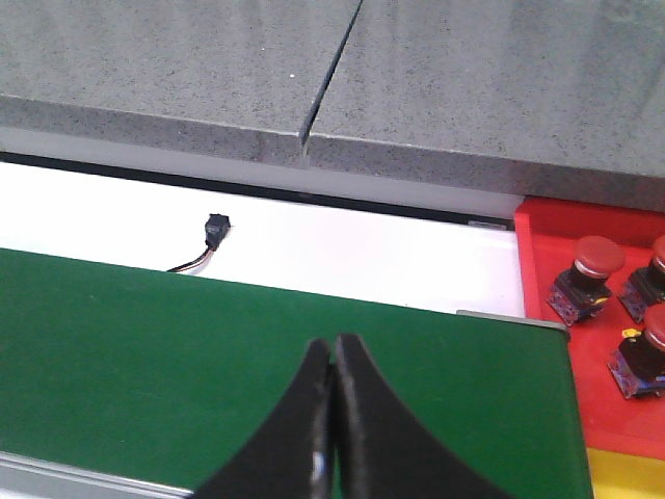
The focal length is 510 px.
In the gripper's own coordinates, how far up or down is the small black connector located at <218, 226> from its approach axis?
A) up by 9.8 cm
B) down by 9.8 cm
B) down by 9.8 cm

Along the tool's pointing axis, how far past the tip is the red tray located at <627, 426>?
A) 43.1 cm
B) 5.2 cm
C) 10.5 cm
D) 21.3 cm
D) 21.3 cm

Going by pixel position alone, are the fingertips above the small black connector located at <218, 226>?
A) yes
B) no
B) no

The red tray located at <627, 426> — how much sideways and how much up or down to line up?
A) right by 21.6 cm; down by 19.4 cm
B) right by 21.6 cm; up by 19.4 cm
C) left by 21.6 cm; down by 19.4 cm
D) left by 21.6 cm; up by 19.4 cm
A) right by 21.6 cm; down by 19.4 cm

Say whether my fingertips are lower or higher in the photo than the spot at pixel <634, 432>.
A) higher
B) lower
A) higher

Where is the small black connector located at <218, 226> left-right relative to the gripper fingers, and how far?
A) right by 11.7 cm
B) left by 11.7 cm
B) left by 11.7 cm

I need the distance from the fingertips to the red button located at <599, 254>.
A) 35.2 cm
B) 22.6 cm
A) 35.2 cm

